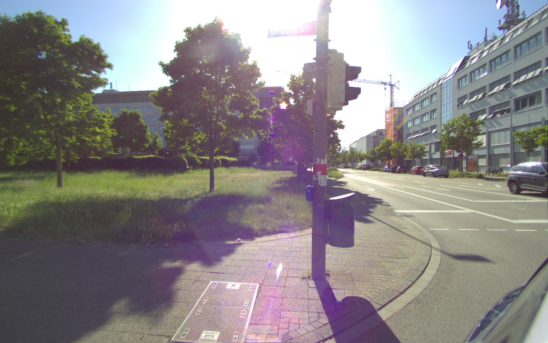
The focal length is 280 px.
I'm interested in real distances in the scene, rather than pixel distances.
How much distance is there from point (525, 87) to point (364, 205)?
136 ft

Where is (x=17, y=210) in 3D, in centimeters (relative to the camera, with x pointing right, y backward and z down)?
(-646, -725, 104)

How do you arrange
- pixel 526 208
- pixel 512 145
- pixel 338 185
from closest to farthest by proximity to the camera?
pixel 526 208, pixel 338 185, pixel 512 145

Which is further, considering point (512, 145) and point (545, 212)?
point (512, 145)

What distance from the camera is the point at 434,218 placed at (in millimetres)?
8976

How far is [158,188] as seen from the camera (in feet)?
58.5

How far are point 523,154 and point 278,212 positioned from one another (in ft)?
149

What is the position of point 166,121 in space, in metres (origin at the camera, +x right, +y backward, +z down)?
(-5.91, -16.20, -2.59)

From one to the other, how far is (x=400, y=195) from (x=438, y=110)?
57731 millimetres

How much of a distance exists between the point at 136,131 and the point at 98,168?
815 cm

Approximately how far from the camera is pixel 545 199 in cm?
1238

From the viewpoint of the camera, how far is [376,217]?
8807mm

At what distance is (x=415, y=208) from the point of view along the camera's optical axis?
10.8 metres

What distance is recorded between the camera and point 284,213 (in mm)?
8244

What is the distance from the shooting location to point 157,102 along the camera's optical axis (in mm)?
15422

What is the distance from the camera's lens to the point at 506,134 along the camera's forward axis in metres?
41.4

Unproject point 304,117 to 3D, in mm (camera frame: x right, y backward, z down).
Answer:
(3003, -24845, -4275)

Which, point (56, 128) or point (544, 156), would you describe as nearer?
point (56, 128)

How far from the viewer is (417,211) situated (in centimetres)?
1031

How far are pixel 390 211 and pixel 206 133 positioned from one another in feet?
36.4

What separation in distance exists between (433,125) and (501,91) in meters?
23.7

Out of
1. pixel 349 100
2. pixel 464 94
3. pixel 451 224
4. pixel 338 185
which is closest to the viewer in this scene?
pixel 349 100
